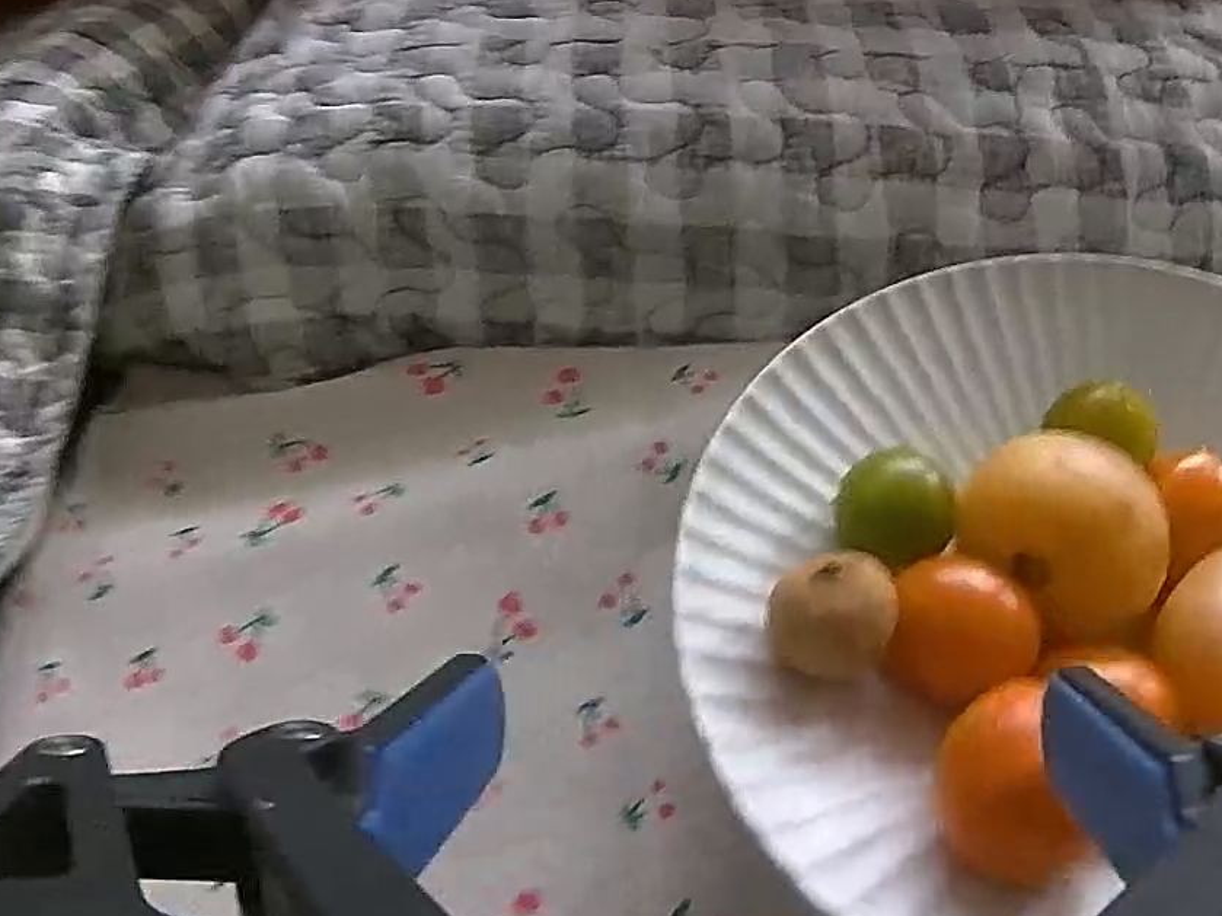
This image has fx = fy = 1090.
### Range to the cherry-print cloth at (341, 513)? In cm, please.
Approximately 28.0 cm.

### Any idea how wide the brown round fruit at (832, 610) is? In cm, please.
Approximately 2.6 cm.

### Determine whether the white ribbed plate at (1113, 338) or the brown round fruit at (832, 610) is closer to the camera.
The brown round fruit.

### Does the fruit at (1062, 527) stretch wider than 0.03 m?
Yes.

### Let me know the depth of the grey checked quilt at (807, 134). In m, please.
Approximately 0.311 m.

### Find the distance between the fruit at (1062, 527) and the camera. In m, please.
Approximately 0.227 m.

